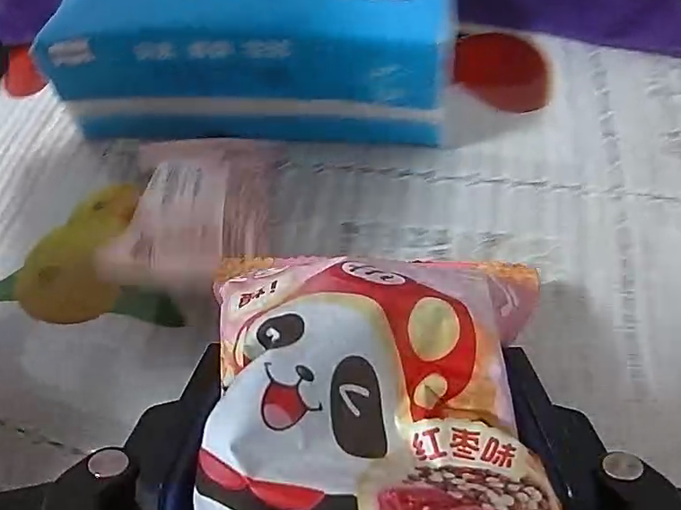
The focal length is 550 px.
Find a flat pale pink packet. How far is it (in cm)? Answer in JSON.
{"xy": [184, 219], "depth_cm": 17.0}
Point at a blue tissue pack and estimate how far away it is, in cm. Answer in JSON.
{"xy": [264, 29], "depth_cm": 16.4}
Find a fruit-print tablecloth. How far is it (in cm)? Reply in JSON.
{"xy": [667, 192], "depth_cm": 18.6}
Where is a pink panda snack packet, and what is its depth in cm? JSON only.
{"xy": [373, 415], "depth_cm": 7.4}
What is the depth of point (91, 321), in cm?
16.7
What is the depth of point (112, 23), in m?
0.17
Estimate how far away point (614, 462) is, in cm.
7.1
